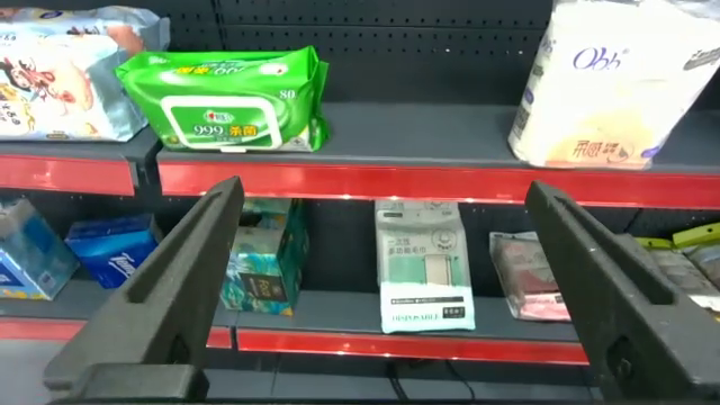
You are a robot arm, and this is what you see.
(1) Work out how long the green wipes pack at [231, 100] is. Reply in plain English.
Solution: Around 7.3 inches long.
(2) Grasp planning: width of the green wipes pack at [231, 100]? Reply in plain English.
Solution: It measures about 4.1 inches.
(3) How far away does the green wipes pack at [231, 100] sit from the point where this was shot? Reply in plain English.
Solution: Depth: 14.3 inches.
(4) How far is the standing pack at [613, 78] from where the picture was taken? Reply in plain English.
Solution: Estimated at 13.7 inches.
